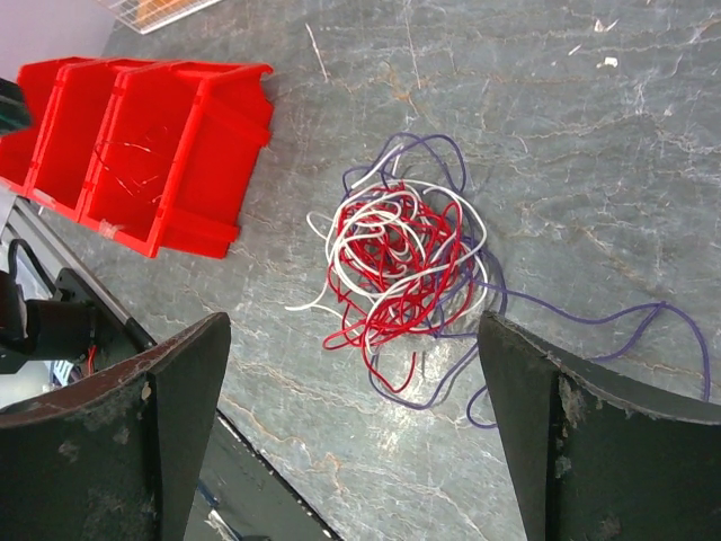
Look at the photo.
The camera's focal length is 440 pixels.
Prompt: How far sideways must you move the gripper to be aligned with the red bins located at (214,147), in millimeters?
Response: left by 109 millimeters

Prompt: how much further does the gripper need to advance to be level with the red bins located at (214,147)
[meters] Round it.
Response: 0.22 meters

